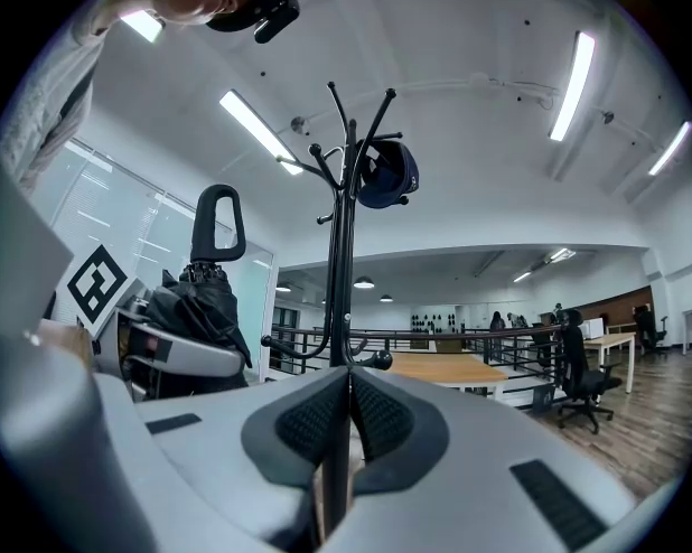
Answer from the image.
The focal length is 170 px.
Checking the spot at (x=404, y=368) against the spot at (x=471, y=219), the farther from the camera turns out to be the spot at (x=471, y=219).
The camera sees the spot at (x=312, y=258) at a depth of 3.14m.
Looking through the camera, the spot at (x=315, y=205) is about 2.96m away.
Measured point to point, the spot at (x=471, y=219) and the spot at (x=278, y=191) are 3.20m apart.
